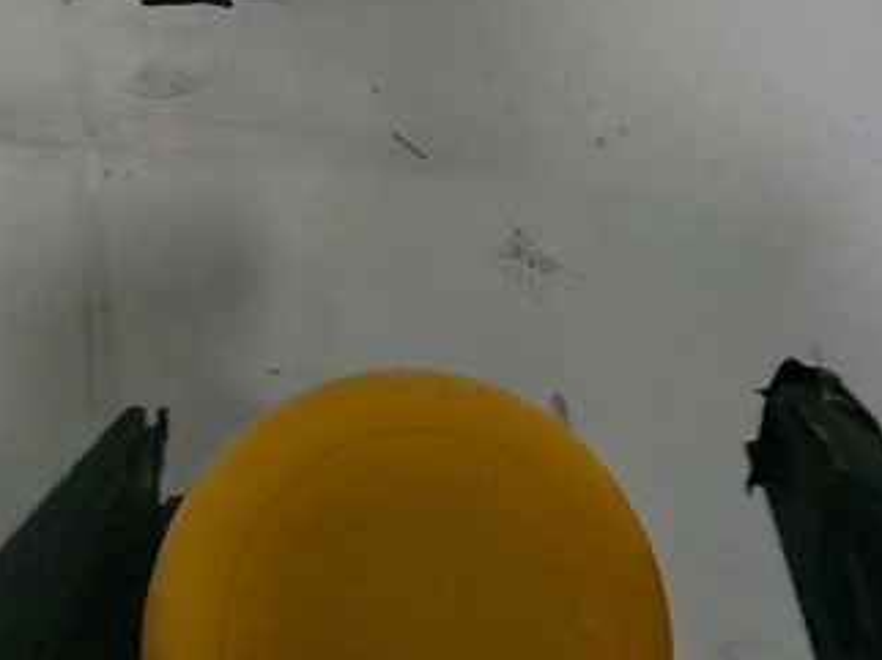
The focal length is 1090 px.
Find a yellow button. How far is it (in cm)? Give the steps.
Position in the image: (412, 623)
Edge pixels: (149, 592), (664, 592)
Apparent size = 664 − 149 = 515 px
True size ≈ 3.7 cm
Depth = focal length × true size ÷ apparent size = 1090 × 3.7 ÷ 515 = 7.8 cm
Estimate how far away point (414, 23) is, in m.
0.183
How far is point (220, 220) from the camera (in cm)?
16.5
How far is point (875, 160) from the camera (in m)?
0.187
